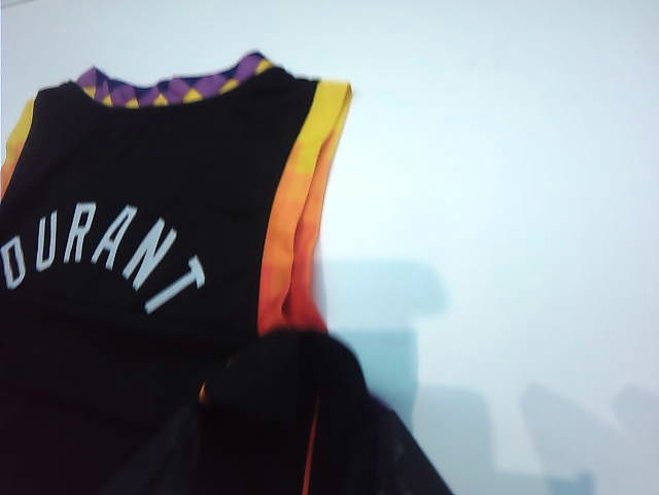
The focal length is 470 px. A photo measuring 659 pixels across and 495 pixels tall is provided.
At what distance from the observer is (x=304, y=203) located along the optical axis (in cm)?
26.0

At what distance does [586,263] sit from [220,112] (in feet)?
0.778

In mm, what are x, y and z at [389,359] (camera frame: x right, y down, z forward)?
(26, 53, 221)

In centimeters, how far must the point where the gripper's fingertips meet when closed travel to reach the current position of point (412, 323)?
13.4

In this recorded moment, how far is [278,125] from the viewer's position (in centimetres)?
29.1

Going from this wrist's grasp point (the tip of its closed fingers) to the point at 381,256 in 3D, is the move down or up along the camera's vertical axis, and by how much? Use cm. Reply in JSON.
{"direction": "up", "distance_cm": 3.2}

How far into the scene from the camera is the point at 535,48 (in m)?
0.242

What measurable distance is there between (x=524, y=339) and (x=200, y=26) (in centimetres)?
31.6

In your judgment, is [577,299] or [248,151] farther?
[248,151]

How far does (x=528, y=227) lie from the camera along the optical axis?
215 millimetres

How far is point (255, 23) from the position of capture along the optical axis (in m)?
0.333

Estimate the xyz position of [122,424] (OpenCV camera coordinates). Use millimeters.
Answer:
(-118, 98, 259)

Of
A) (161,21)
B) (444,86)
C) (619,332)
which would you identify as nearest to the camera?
(619,332)

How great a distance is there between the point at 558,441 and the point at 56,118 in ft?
1.376

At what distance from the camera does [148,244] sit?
296 millimetres

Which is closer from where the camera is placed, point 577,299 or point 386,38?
point 577,299

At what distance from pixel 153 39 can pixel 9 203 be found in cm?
17.2

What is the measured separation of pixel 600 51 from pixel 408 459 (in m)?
0.229

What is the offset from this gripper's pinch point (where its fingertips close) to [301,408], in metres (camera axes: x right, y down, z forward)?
(-0.007, 0.036, 0.116)

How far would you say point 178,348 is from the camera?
0.263m

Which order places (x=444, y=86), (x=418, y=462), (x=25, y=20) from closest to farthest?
1. (x=418, y=462)
2. (x=444, y=86)
3. (x=25, y=20)

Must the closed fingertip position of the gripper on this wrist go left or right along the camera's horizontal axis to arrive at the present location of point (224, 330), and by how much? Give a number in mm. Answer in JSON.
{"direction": "left", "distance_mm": 51}

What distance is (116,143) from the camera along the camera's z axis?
13.65 inches

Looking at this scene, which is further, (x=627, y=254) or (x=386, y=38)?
(x=386, y=38)

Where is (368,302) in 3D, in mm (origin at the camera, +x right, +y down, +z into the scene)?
(16, 28, 234)

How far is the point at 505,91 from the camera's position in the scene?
0.791ft

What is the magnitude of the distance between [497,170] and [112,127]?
0.926 feet
